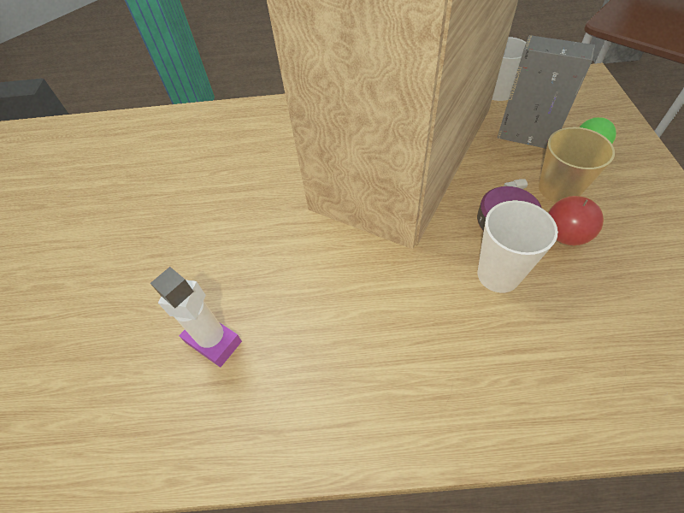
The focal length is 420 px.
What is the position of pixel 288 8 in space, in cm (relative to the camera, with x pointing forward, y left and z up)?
(40.4, 5.2, 23.9)

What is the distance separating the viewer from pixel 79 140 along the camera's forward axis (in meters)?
0.80

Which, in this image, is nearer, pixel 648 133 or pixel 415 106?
pixel 415 106

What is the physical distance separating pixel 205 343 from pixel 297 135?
28.5cm

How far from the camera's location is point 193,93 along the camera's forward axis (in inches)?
75.15

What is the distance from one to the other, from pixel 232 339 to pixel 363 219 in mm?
248

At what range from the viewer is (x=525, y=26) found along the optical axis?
239.8 centimetres

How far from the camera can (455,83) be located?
45.0cm

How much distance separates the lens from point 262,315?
0.56 metres

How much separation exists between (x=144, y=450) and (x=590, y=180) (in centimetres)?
67.3

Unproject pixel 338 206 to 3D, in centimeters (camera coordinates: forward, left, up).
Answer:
(61.8, 0.6, 7.4)

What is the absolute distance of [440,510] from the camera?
3.597ft

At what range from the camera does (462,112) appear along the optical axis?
21.48 inches

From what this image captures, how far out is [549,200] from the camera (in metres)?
0.64

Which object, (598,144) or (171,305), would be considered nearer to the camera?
(171,305)

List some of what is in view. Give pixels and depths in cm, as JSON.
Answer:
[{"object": "cup", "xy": [516, 235], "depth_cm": 54.5}, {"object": "box", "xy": [545, 89], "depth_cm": 63.1}, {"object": "cube", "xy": [172, 287], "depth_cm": 41.5}]

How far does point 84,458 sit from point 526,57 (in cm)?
77.5
